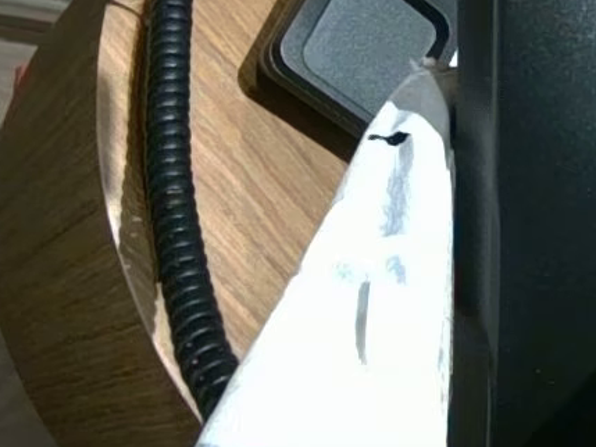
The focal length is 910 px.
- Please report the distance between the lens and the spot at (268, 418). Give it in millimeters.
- 71 mm
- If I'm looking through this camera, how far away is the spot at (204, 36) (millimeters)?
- 387 mm
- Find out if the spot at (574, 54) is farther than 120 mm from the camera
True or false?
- False
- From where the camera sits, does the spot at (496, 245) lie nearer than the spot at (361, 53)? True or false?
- True
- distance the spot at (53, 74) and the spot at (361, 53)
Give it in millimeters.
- 122 mm
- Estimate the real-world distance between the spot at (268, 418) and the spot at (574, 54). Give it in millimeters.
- 49 mm
